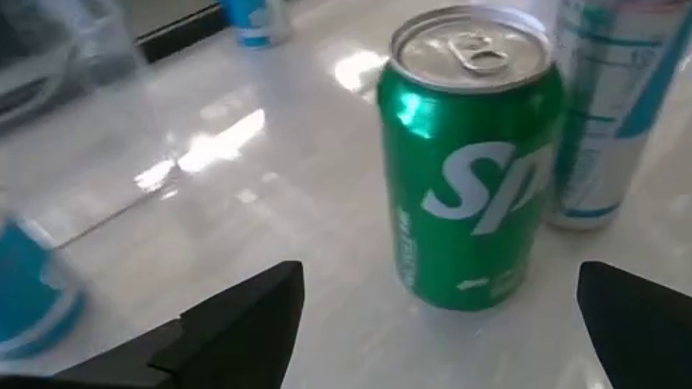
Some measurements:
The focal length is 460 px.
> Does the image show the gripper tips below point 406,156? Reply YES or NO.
YES
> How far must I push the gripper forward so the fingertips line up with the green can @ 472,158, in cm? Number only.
4
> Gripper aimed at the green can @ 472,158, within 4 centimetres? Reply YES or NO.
YES
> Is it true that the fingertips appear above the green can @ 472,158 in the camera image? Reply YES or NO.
NO
